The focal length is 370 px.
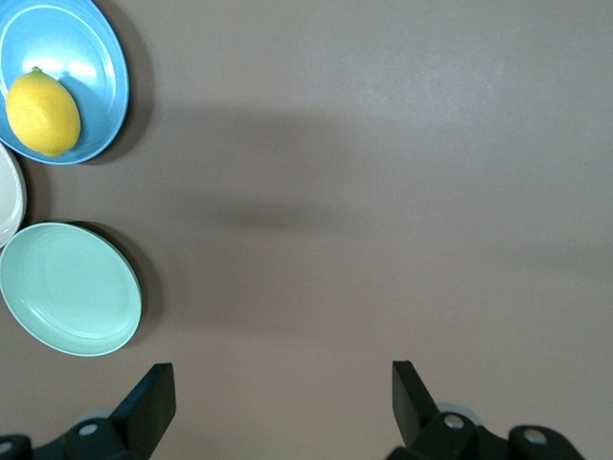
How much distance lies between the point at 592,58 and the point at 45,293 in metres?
0.717

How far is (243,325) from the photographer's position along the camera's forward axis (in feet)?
1.671

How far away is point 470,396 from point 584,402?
0.146m

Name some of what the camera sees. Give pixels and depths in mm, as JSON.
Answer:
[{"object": "blue plate", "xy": [97, 48], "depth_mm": 407}, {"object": "lemon", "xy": [42, 113], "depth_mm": 381}]

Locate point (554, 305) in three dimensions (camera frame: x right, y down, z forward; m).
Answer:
(0.302, 0.091, 0.452)

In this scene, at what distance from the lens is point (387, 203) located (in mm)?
433

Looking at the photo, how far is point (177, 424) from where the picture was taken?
0.583m

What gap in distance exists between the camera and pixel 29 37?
0.412 m

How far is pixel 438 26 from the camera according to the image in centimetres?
37.0

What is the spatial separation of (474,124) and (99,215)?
18.39 inches

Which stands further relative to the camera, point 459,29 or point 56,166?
point 56,166

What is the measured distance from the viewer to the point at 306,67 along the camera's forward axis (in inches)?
15.57

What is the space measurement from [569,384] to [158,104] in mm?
628

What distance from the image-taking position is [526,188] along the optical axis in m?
0.411

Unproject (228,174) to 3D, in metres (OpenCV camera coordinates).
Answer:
(-0.096, -0.068, 0.443)

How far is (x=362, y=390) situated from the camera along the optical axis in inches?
20.62

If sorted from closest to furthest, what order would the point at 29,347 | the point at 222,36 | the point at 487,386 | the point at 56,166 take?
the point at 222,36
the point at 56,166
the point at 487,386
the point at 29,347
